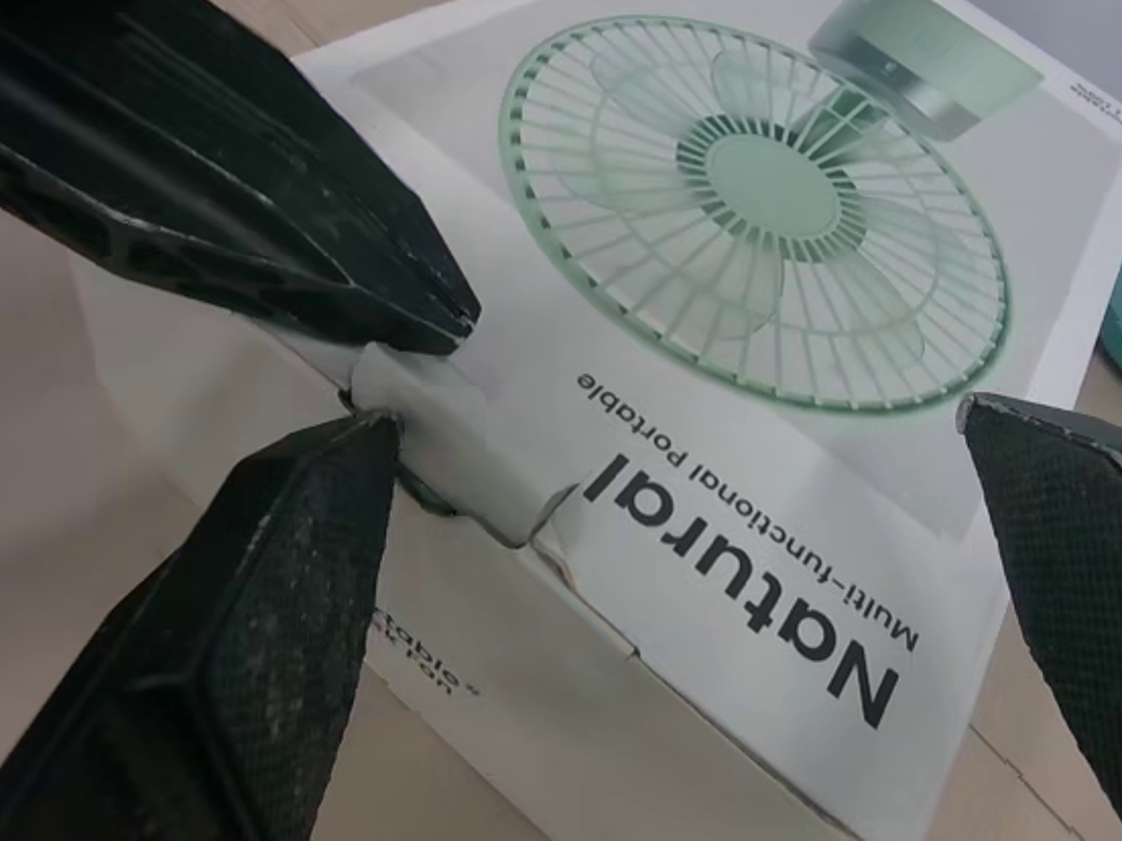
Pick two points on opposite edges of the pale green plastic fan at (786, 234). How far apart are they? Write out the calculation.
Real size ≈ 9.6 cm
Edges: (519, 71), (991, 360)
Size in pixels = √((991 - 519)² + (360 - 71)²) = 553 px
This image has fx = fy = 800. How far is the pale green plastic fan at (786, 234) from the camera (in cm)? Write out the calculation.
Depth = focal length · real size / size in pixels = 800 · 9.6 / 553 = 13.9 cm
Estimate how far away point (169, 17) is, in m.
0.08
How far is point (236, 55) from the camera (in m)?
0.09
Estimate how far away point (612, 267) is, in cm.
12.1
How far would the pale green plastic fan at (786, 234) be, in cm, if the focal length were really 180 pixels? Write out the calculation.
Depth = focal length · real size / size in pixels = 180 · 9.6 / 553 = 3.1 cm
